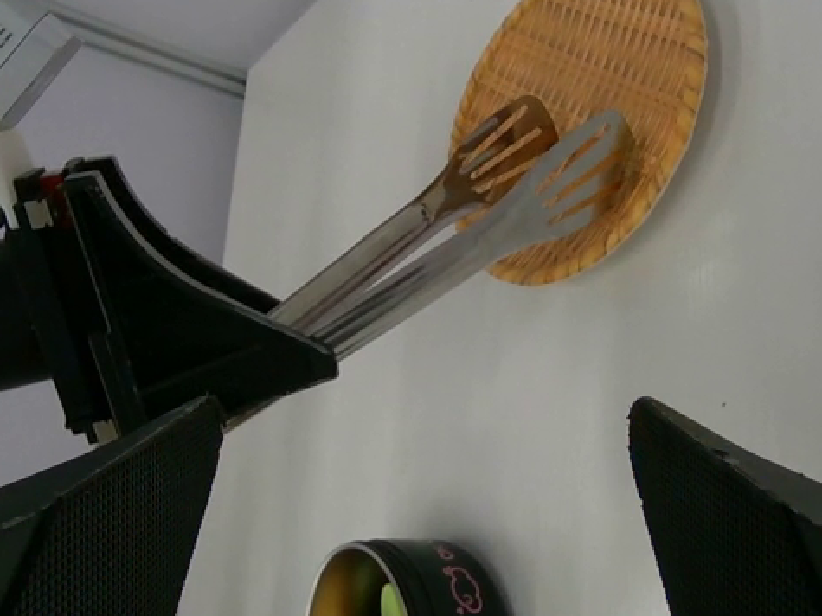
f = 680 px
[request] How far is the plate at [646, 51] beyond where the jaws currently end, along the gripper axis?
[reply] 22.0 cm
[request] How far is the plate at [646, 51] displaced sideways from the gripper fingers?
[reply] right: 10.3 cm
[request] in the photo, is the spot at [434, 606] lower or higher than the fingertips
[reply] lower
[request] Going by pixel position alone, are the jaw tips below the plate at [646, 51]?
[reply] yes
